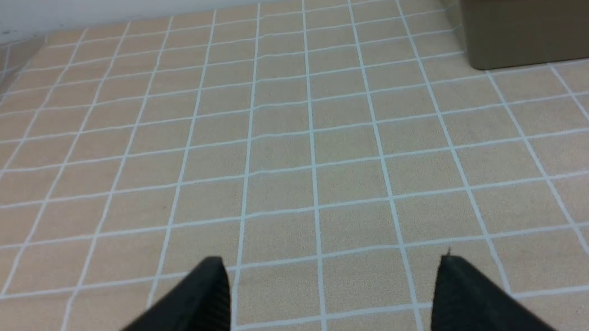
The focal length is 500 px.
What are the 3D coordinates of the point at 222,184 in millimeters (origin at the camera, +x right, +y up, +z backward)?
(-51, -13, -357)

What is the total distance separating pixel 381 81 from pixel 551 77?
13.1 cm

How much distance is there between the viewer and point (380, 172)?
34.2 centimetres

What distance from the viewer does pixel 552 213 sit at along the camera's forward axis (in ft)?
0.967

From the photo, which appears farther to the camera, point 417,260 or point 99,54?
point 99,54

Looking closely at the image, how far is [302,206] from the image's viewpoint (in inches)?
13.02

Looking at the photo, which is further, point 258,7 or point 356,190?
point 258,7

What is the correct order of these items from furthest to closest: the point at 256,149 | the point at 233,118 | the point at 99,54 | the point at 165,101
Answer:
1. the point at 99,54
2. the point at 165,101
3. the point at 233,118
4. the point at 256,149

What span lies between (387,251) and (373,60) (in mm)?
208

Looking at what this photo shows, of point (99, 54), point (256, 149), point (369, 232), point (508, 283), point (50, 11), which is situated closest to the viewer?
point (508, 283)

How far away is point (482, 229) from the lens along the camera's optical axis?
0.965 feet

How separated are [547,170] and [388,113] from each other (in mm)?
120

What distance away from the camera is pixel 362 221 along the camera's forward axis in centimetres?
31.3

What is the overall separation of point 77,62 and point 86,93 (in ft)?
0.222

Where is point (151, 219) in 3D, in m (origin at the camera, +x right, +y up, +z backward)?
(-0.095, -0.036, -0.343)

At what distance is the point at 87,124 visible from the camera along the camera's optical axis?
0.436 m

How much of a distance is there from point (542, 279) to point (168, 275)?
212 mm

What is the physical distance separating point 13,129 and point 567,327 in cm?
43.9

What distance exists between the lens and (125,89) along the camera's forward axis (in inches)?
18.42

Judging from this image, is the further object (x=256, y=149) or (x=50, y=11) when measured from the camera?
(x=50, y=11)

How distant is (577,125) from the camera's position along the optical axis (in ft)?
1.130

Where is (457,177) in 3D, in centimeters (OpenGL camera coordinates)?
(10.7, -0.8, -32.7)

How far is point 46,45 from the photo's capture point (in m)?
0.556
